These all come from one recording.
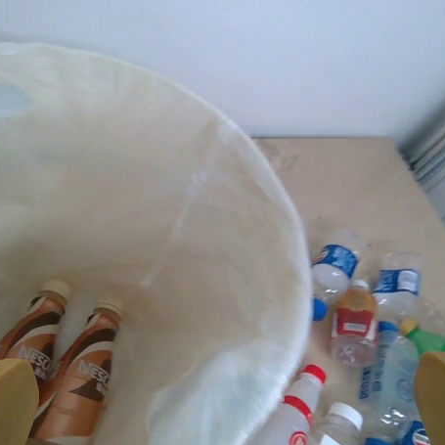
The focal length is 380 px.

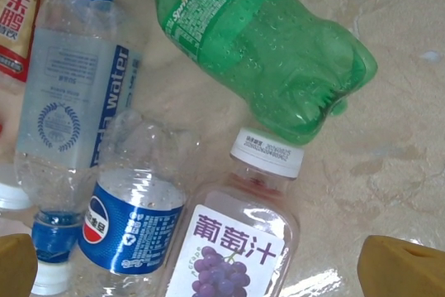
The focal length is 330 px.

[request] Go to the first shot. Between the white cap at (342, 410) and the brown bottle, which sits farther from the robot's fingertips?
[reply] the white cap
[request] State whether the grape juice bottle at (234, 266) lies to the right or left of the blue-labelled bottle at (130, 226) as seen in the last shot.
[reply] right
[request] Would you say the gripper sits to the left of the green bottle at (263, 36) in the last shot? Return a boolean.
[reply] true
